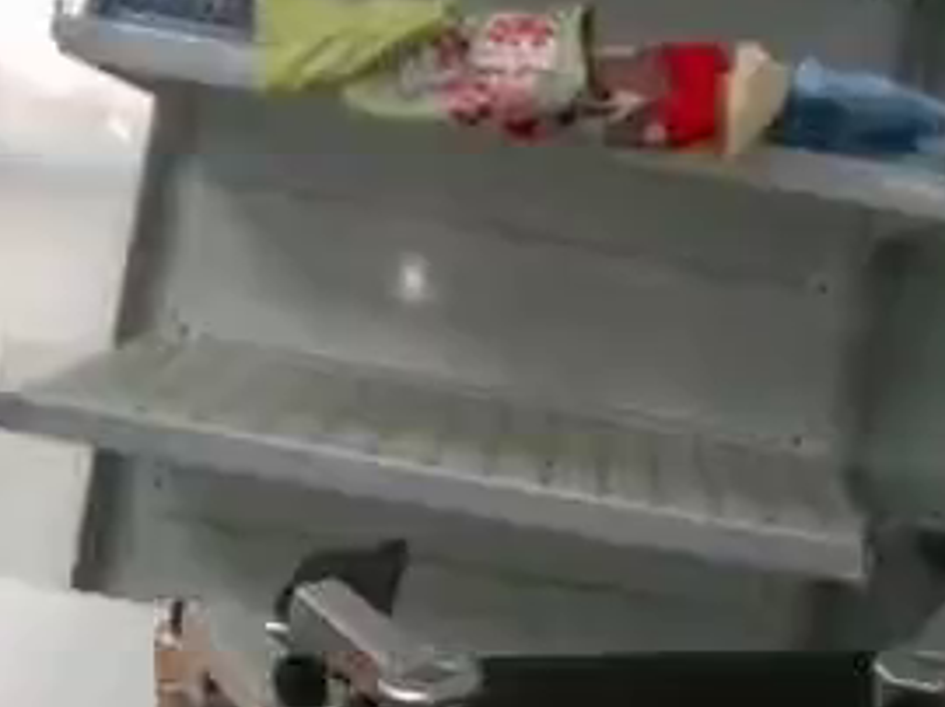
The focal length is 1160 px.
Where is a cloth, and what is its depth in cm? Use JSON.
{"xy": [334, 33], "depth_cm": 105.8}
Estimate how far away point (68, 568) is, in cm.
141.8
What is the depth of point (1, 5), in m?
1.02
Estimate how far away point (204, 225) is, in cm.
144.8
